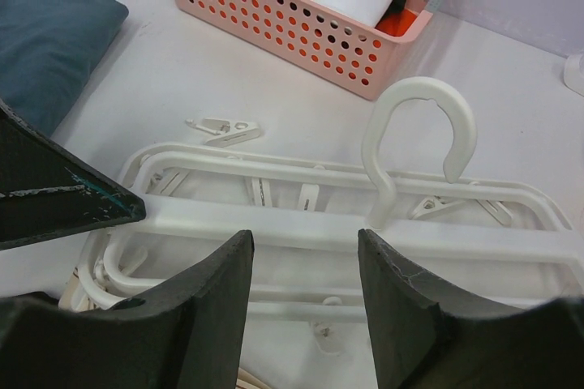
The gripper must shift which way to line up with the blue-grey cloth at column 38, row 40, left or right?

left

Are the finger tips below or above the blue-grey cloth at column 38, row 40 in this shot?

below

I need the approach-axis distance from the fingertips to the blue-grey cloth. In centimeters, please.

23

